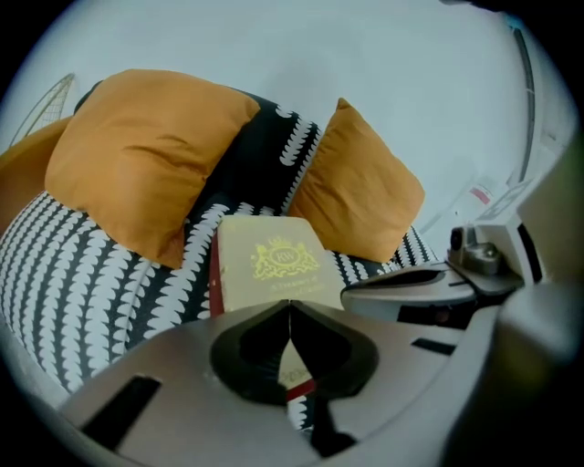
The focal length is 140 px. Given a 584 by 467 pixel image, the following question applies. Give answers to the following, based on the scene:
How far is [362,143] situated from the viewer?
246 mm

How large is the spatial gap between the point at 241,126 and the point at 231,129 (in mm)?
29

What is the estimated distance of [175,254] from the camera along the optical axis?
0.19m

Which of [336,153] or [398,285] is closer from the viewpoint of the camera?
[398,285]

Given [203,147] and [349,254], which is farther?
[349,254]

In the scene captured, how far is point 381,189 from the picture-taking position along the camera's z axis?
0.996 feet

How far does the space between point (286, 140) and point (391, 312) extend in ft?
1.22

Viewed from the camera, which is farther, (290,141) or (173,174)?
(290,141)

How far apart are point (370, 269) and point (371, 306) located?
39.1 centimetres

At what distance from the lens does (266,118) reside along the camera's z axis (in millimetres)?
260

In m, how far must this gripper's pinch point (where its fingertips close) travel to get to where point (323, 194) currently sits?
0.25

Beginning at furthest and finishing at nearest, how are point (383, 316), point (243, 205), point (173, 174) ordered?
point (243, 205)
point (173, 174)
point (383, 316)

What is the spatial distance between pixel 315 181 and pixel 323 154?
63mm

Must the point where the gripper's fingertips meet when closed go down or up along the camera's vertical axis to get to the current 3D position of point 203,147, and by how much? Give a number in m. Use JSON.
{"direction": "up", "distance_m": 0.193}

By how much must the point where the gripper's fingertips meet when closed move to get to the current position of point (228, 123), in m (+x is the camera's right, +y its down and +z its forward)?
(-0.119, -0.251, 0.087)

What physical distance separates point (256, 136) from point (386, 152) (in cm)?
30.8

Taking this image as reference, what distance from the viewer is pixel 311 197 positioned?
0.31 m

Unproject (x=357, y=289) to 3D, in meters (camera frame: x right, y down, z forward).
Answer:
(0.049, 0.042, 0.092)

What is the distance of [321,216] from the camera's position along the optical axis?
0.32 meters

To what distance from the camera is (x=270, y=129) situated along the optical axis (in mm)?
276

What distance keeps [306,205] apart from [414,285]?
0.27m

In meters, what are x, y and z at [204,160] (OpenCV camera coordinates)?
(-0.145, -0.122, 0.196)

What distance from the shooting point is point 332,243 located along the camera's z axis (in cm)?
36.4

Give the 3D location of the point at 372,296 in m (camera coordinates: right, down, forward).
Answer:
(0.054, 0.042, 0.078)

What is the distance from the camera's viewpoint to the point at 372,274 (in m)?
0.40

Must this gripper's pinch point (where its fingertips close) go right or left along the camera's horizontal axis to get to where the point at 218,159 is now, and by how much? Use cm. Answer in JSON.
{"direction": "left", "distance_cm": 14.4}

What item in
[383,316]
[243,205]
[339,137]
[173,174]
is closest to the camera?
[383,316]
